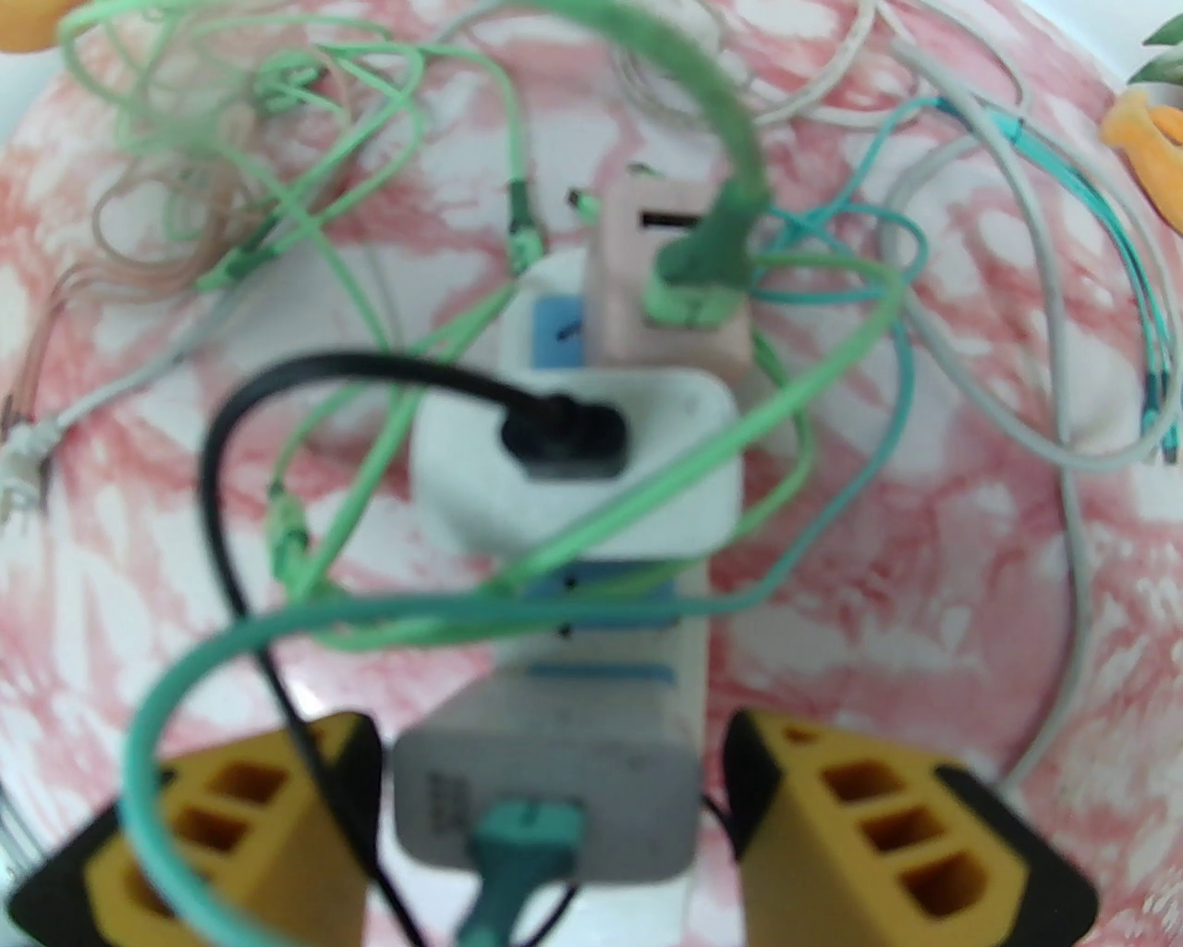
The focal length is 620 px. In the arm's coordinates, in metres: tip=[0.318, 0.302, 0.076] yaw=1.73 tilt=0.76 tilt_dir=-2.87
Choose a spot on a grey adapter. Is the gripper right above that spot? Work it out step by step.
Grey adapter: at (544, 786)
Where the gripper would land: (568, 754)
Error right in the image ≈ -0.004 m
Error up in the image ≈ -0.003 m
Image right, in the arm's axes = (cos(yaw), sin(yaw)) = (cos(1.73), sin(1.73)) = (-0.159, 0.987)
Image up, in the arm's axes = (-sin(yaw), cos(yaw)) = (-0.987, -0.159)
Move = error right × image right + error up × image up = -0.004 × (-0.159, 0.987) + (-0.003) × (-0.987, -0.159) = (0.004, -0.003) m
Target = tip + move = (0.318, 0.302) + (0.004, -0.003) = (0.322, 0.299) m
Length of the move = √(0.004² + (-0.003)²) = 0.005 m
Lined up (within 0.02 m)? 0.005 < 0.02, so yes
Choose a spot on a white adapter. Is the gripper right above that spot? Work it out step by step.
White adapter: at (475, 494)
Where the gripper would land: (568, 754)
Error right in the image ≈ -0.011 m
Error up in the image ≈ 0.040 m
Image right, in the arm's axes = (cos(yaw), sin(yaw)) = (cos(1.73), sin(1.73)) = (-0.159, 0.987)
Image up, in the arm's axes = (-sin(yaw), cos(yaw)) = (-0.987, -0.159)
Move = error right × image right + error up × image up = -0.011 × (-0.159, 0.987) + 0.040 × (-0.987, -0.159) = (-0.038, -0.017) m
Target = tip + move = (0.318, 0.302) + (-0.038, -0.017) = (0.280, 0.285) m
Length of the move = √((-0.038)² + (-0.017)²) = 0.042 m
Lined up (within 0.02 m)? 0.042 ≥ 0.02, so no
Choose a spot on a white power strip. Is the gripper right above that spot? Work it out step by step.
White power strip: at (690, 637)
Where the gripper would land: (568, 754)
Error right in the image ≈ 0.024 m
Error up in the image ≈ 0.017 m
Image right, in the arm's axes = (cos(yaw), sin(yaw)) = (cos(1.73), sin(1.73)) = (-0.159, 0.987)
Image up, in the arm's axes = (-sin(yaw), cos(yaw)) = (-0.987, -0.159)
Move = error right × image right + error up × image up = 0.024 × (-0.159, 0.987) + 0.017 × (-0.987, -0.159) = (-0.021, 0.021) m
Target = tip + move = (0.318, 0.302) + (-0.021, 0.021) = (0.297, 0.323) m
Length of the move = √((-0.021)² + 0.021²) = 0.030 m
Lined up (within 0.02 m)? 0.030 ≥ 0.02, so no
